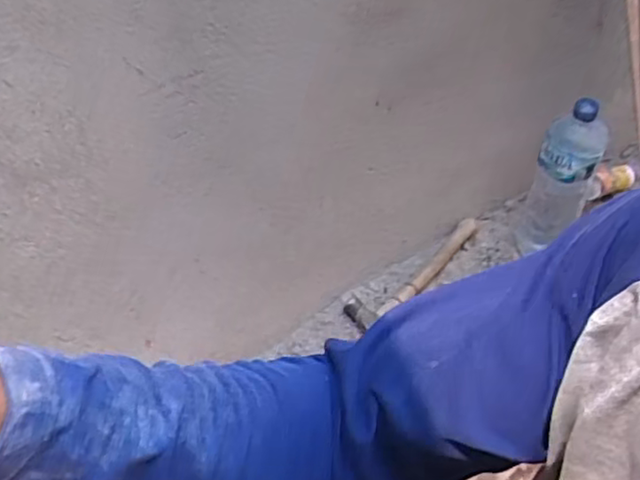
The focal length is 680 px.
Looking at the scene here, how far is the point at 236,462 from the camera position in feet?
0.969

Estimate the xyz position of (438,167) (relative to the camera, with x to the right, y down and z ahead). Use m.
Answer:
(0.180, -0.110, 1.038)

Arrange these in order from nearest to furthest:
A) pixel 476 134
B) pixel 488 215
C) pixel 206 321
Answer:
pixel 206 321 → pixel 476 134 → pixel 488 215

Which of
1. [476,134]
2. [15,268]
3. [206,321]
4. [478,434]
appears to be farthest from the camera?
[476,134]

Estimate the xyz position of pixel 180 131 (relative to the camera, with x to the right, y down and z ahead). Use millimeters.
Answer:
(-147, -114, 719)

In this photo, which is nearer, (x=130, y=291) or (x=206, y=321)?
(x=130, y=291)

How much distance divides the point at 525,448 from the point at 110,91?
0.491m

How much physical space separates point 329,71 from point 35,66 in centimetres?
34.5

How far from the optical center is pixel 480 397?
0.297m

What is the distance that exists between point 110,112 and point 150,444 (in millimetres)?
456

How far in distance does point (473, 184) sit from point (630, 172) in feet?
1.015

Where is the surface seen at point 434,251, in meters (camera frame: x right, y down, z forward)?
(0.193, 0.020, 1.149)

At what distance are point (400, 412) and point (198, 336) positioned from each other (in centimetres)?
64.3

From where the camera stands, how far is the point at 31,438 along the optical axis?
209 millimetres

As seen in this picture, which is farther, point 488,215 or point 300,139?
point 488,215

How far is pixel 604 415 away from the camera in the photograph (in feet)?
0.863

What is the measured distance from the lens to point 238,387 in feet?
1.004

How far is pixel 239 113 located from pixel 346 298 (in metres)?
0.432

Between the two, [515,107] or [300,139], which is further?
[515,107]

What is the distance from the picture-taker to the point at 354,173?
3.054ft

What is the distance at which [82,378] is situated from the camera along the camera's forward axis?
0.749ft

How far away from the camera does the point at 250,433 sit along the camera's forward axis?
29.9cm

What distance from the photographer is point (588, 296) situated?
10.80 inches
